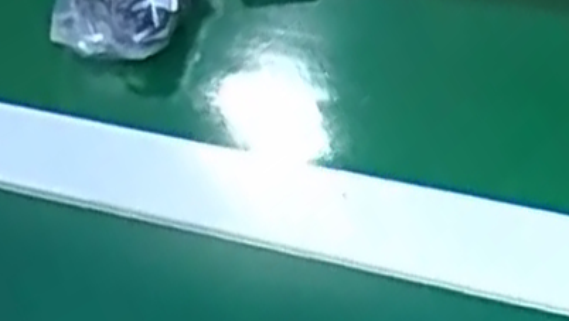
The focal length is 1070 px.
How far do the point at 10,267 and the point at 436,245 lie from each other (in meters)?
0.181

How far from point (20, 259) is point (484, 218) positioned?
19.5 centimetres

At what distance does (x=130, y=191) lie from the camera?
0.482m

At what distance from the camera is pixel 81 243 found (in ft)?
1.415

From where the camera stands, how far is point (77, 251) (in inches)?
17.00

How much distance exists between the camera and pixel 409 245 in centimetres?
47.3

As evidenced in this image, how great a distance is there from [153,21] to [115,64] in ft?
0.115

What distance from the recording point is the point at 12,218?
0.432m

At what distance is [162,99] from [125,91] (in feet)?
0.064

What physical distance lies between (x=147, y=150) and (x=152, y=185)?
0.016m

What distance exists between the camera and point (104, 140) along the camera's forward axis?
489mm

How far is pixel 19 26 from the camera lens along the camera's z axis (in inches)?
31.83

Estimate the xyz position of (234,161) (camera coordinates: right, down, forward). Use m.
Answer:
(-0.023, 0.001, 0.482)

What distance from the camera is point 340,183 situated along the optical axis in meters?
0.474

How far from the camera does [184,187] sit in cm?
48.2

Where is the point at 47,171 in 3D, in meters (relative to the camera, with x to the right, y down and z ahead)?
(-0.109, 0.005, 0.487)

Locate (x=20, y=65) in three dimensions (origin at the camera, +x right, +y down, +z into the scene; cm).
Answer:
(-21.7, -7.8, 86.7)
